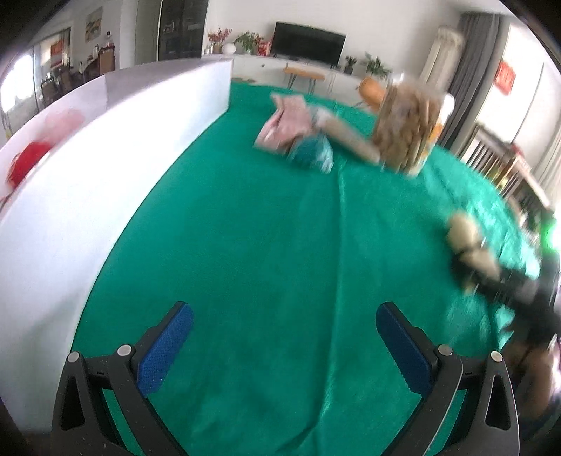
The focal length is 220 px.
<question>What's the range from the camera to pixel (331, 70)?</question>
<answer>The depth is 192.3 centimeters.</answer>
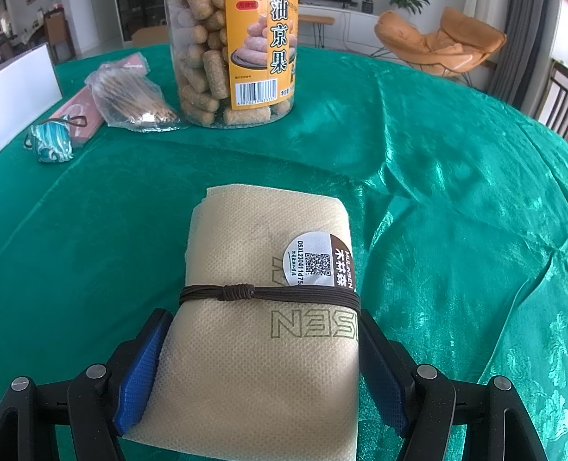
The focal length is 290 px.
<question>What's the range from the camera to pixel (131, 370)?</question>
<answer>The depth is 6.6 centimeters.</answer>
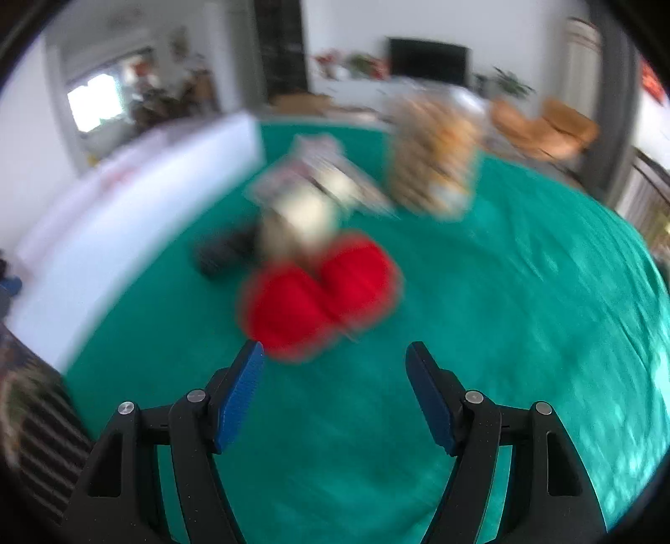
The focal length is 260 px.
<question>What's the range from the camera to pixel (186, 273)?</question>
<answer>The depth is 24.1 centimeters.</answer>
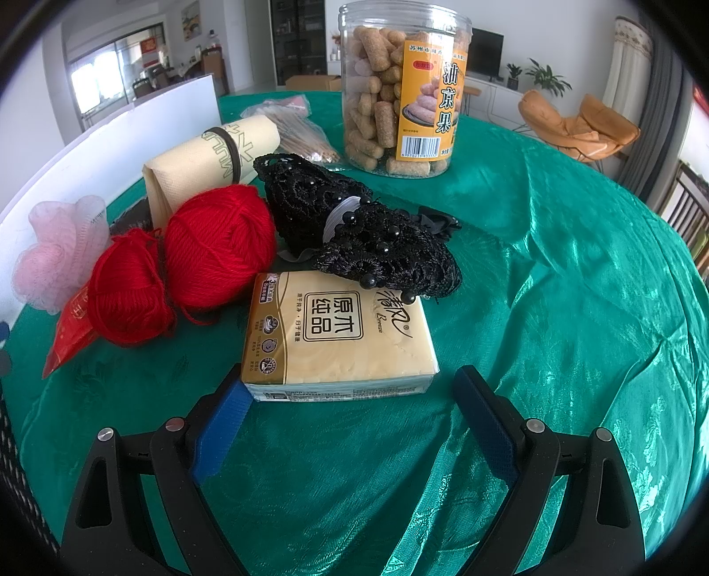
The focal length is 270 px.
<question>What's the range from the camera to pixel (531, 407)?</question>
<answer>The depth is 10.1 centimeters.</answer>
